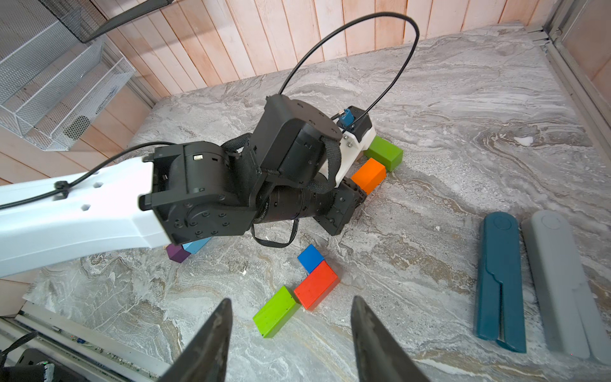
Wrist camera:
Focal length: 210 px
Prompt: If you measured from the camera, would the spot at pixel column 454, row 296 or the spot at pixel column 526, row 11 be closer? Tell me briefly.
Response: The spot at pixel column 454, row 296 is closer to the camera.

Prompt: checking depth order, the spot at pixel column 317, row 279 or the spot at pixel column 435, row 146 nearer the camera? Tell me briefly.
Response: That would be the spot at pixel column 317, row 279.

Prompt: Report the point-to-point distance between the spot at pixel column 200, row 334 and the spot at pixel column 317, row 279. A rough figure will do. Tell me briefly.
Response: Around 10 inches, point to point.

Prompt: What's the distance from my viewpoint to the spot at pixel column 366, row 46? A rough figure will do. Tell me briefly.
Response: Roughly 22 inches.

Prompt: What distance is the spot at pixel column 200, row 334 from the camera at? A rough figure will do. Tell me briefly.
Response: 3 inches from the camera.

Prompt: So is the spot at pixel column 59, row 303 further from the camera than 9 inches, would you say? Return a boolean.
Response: True

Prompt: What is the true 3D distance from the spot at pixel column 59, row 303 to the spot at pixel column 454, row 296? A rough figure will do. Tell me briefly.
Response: Roughly 30 inches in a straight line.

